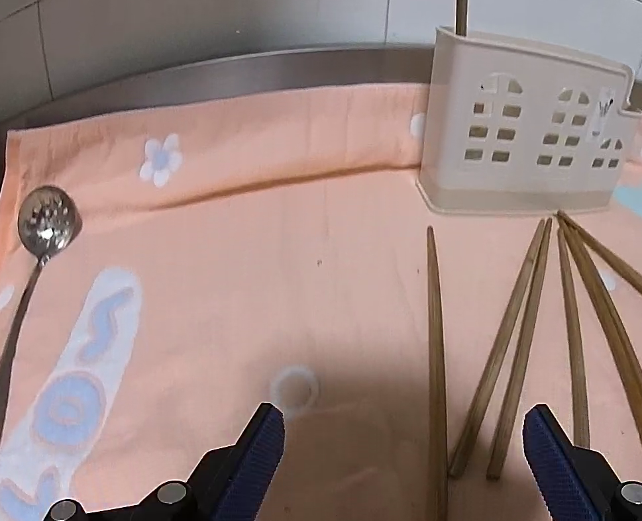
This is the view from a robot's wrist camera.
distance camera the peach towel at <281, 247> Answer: 29.0cm or so.
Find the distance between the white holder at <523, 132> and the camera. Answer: Approximately 26.7cm.
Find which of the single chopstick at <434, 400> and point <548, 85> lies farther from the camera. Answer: Farther: point <548, 85>
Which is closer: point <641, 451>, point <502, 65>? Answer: Point <641, 451> is closer.
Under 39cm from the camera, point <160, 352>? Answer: yes
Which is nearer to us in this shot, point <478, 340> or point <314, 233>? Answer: The nearer one is point <478, 340>.
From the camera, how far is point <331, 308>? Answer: It's roughly 24.2cm from the lens.
